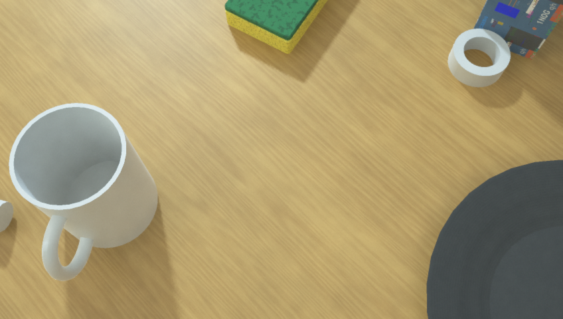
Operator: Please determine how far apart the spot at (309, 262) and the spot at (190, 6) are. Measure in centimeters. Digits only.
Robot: 27.4
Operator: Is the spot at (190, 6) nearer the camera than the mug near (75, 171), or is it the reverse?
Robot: mug near (75, 171)
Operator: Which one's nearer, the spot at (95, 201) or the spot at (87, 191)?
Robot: spot at (95, 201)
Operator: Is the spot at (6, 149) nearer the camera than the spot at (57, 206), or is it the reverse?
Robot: spot at (57, 206)
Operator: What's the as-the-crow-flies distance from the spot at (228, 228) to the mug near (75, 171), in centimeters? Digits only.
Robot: 13.4
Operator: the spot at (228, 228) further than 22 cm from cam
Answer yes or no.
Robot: yes
